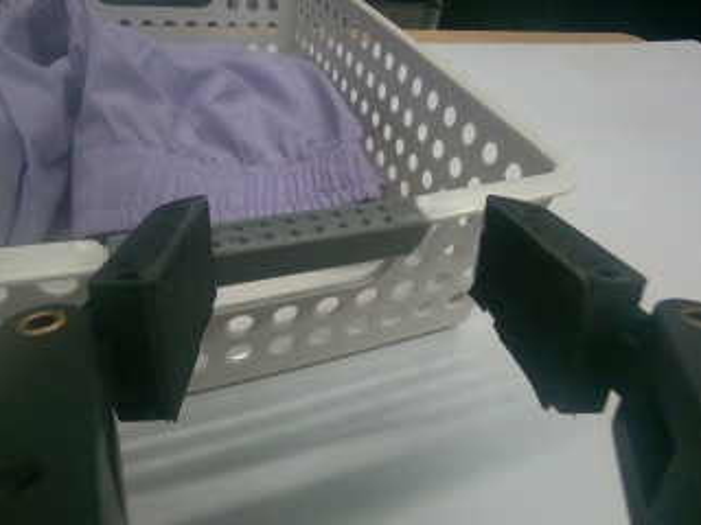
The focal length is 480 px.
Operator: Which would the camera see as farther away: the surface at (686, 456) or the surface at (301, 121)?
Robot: The surface at (301, 121)
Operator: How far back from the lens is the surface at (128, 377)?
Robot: 74 mm
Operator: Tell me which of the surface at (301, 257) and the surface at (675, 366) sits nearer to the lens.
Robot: The surface at (675, 366)
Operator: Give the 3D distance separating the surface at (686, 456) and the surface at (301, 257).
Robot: 82 mm
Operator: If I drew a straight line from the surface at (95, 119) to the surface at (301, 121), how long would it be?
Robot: 105 mm
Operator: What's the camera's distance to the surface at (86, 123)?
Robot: 184 mm
